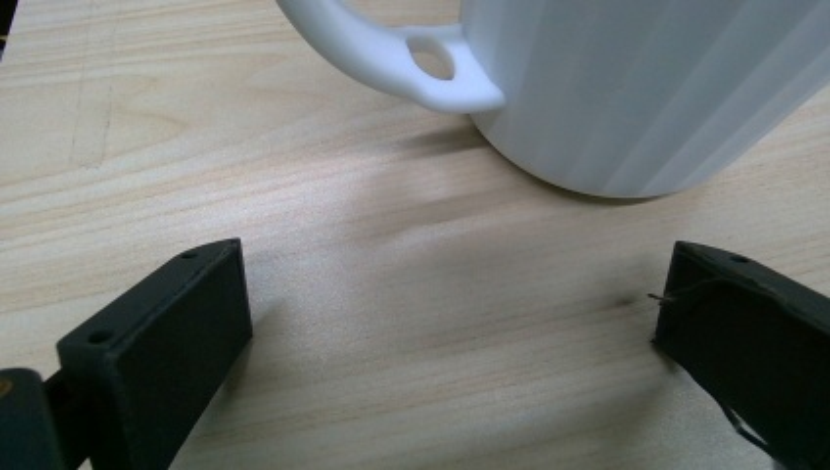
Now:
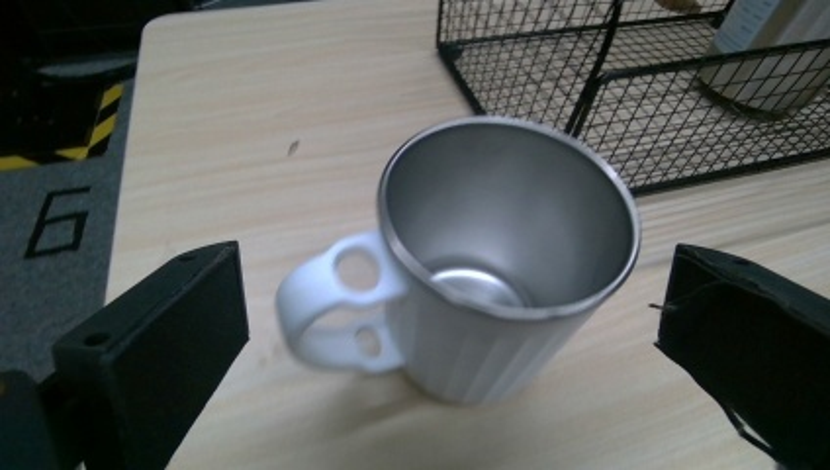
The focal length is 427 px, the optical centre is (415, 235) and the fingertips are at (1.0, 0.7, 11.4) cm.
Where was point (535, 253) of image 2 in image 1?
out of view
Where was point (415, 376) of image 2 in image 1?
[513, 152]
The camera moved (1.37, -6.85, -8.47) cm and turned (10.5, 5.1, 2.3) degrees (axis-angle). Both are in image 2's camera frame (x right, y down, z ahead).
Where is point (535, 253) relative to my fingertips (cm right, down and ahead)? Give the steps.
In image 1: out of view, so can't triangulate
Depth: about 19.8 cm
Right of the camera = (x - centre x) * depth / focal length = (535 - 415) * 19.8 / 427 = 5.6 cm
Down from the camera = (y - centre y) * depth / focal length = (253 - 235) * 19.8 / 427 = 0.8 cm
Offset = (right, down, depth) - fingertips = (5.6, 0.8, 19.8) - (1.0, 0.7, 11.4) = (4.6, 0.1, 8.4) cm
Is that point where the fingertips would close? no
